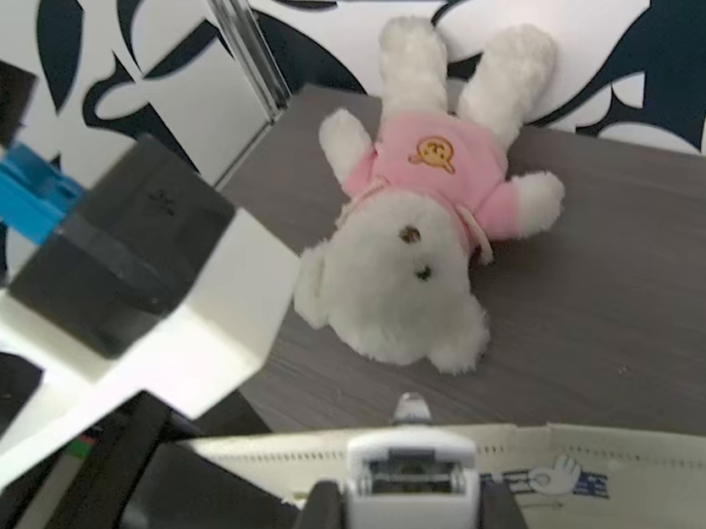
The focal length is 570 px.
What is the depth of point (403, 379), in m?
0.456
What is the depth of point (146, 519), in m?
0.152
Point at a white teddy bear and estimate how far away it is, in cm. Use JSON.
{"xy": [437, 201], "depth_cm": 43.6}
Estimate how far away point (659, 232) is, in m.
0.483
